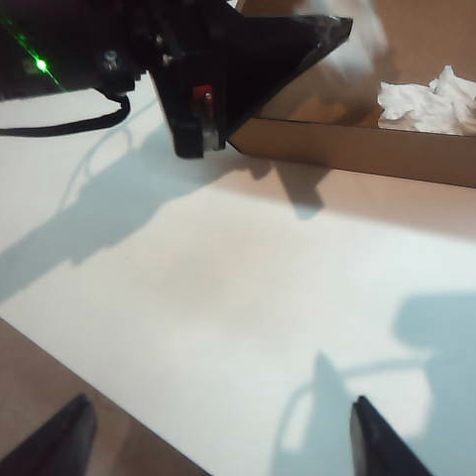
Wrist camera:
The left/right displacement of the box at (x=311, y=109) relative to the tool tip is 3.6 cm right.
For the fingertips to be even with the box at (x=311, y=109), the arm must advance 26.0 cm.
